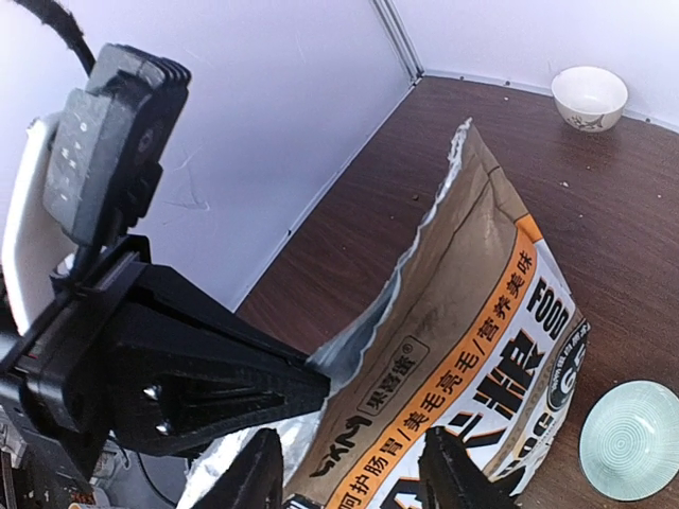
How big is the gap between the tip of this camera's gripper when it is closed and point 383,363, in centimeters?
5.1

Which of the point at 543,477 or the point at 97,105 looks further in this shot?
the point at 543,477

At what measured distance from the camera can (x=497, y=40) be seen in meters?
0.514

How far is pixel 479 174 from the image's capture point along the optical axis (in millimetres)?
146

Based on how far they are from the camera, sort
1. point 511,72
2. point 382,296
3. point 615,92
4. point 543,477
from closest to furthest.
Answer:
1. point 382,296
2. point 543,477
3. point 615,92
4. point 511,72

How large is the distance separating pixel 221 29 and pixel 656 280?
0.671 meters

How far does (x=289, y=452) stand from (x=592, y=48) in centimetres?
61.7

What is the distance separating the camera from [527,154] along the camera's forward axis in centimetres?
47.4

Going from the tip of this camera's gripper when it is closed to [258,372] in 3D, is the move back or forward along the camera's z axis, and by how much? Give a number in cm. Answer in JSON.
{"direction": "forward", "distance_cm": 1.8}

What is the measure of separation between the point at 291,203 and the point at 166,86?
0.594 m

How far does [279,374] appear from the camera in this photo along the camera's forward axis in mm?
113

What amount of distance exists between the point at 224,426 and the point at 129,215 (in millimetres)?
82

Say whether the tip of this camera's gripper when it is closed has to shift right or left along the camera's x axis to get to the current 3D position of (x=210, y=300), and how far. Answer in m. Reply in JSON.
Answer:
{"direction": "left", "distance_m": 0.051}

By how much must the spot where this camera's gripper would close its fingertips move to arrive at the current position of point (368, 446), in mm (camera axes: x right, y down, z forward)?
(9, 33, 53)

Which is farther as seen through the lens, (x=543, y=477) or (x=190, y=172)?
(x=190, y=172)

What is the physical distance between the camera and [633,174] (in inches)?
14.77

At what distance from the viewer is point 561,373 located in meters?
0.189

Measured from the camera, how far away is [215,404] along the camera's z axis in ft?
0.395

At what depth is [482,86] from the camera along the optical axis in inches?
23.22

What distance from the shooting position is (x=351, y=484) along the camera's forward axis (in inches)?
5.66

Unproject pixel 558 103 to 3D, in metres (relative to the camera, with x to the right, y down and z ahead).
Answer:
(0.305, -0.212, 0.421)

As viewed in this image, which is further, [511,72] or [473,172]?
[511,72]

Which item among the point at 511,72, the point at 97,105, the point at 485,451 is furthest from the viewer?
the point at 511,72

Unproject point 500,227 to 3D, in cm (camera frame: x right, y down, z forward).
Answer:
(7.1, -1.1, 15.4)

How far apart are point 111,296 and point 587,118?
53.7cm

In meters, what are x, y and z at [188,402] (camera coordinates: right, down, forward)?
(-0.059, 0.057, 0.119)

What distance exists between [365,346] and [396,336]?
0.058ft
